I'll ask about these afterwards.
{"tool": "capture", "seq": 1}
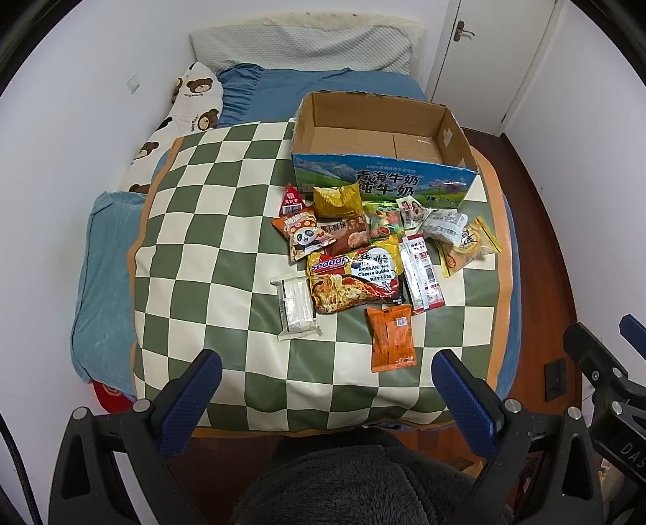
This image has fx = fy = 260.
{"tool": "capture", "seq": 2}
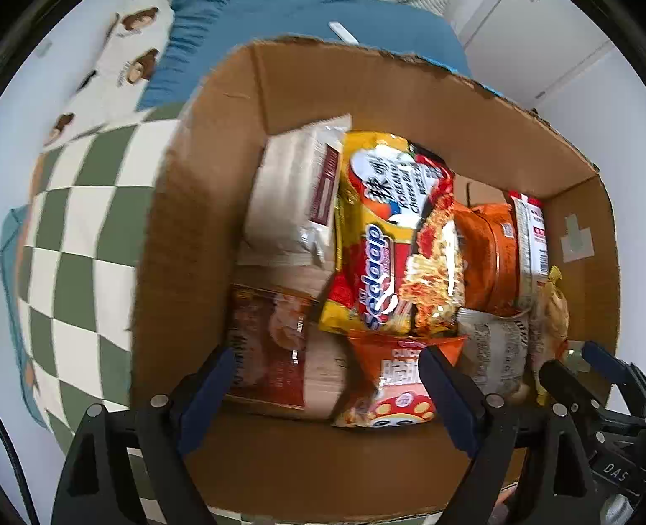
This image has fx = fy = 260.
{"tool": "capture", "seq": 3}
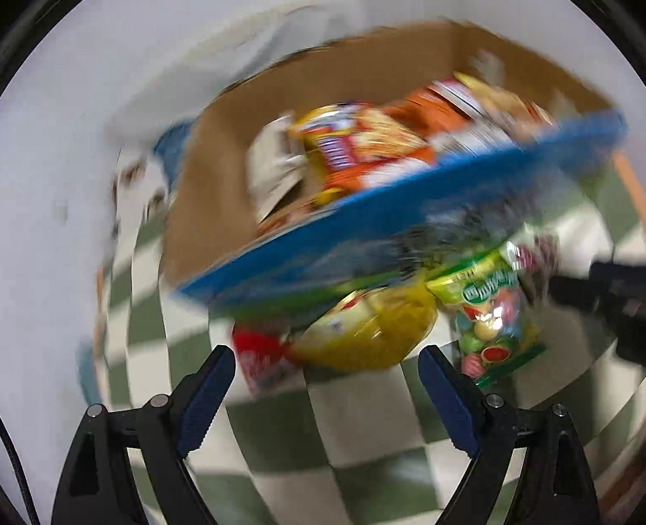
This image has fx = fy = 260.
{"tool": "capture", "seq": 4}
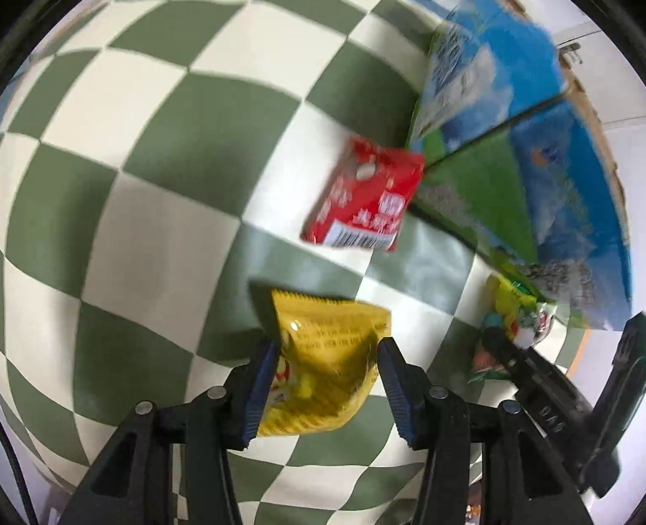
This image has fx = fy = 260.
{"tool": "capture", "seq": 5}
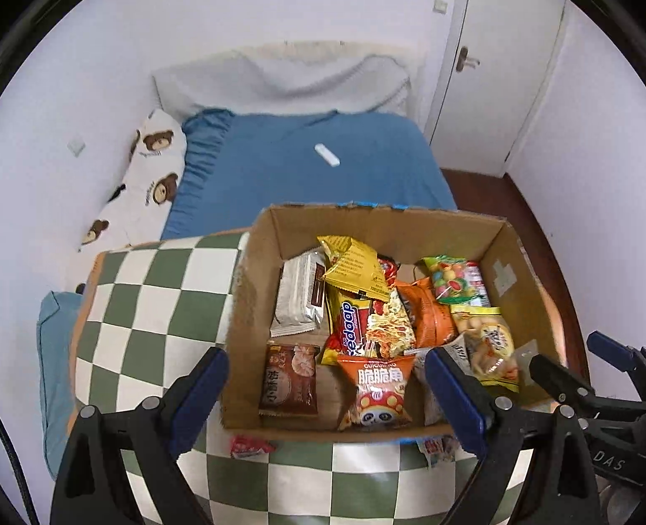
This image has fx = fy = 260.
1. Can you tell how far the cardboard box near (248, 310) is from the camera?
approx. 0.255 meters
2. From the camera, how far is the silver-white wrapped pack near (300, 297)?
approx. 0.293 meters
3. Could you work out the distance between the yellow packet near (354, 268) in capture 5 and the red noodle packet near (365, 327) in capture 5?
approx. 0.066 meters
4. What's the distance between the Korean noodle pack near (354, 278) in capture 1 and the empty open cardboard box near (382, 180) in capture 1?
approx. 0.134 meters
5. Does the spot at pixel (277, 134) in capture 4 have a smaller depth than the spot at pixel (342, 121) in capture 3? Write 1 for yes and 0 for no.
1
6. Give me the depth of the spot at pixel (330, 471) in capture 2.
approx. 0.110 meters
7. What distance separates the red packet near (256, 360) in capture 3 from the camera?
approx. 0.174 meters
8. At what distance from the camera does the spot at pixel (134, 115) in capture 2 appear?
approx. 0.202 meters
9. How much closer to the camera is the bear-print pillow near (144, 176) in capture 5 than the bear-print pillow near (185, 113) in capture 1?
0.191 meters
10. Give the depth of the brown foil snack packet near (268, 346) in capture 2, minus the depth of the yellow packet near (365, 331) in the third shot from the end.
0.037 meters
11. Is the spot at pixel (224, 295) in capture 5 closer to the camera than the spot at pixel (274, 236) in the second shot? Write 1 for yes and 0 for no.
0
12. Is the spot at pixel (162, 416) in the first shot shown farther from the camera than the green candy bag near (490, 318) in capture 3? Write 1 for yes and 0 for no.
0
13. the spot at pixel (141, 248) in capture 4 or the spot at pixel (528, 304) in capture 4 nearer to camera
the spot at pixel (141, 248) in capture 4
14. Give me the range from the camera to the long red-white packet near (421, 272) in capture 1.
approx. 0.305 meters
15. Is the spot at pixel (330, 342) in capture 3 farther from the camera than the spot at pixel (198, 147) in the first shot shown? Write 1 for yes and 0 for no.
0
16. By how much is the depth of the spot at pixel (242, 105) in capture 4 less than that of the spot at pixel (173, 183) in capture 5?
0.819 meters
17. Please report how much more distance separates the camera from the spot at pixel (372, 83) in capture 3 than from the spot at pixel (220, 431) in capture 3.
approx. 0.074 meters
